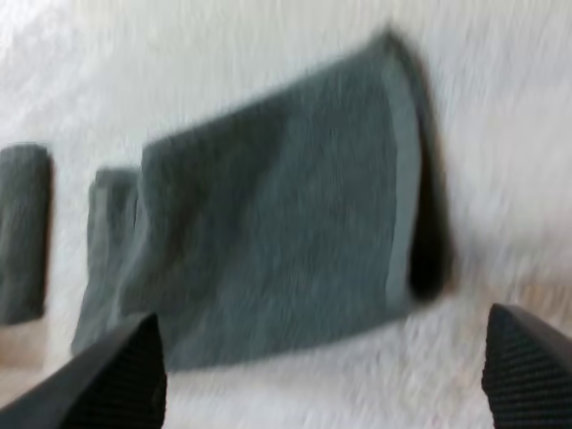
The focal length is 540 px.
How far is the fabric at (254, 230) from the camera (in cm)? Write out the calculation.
Actual span ≈ 14.9 cm
Endpoints: (205, 125), (309, 346)
Span in the image = √((309 − 205)² + (346 − 125)²) = 244 px
Distance from the camera = focal length × actual span / span in the image = 540 × 14.9 / 244 = 33.0 cm
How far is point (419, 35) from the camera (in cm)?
29.2
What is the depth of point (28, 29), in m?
0.561
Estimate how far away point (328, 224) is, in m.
0.298
